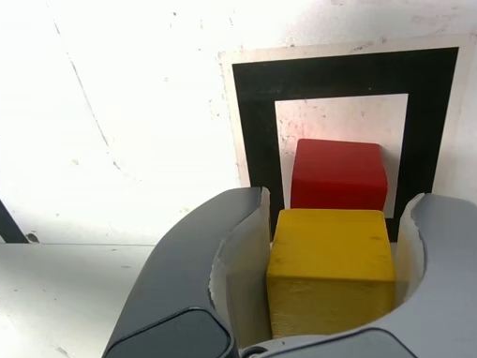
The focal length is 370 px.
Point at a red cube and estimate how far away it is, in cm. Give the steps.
Pixel: (338, 174)
Edge pixels: (293, 173), (386, 175)
Size in the image = sqrt((386 - 293)**2 + (175 - 173)**2) = 93 px
Physical size ~ 4.0 cm
Distance = focal length * physical size / size in the image = 370 * 4.0 / 93 = 15.9 cm
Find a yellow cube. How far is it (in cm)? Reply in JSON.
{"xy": [329, 270], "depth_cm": 11.4}
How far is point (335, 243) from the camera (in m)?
0.123
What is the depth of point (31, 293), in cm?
30.0
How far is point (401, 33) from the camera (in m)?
0.151
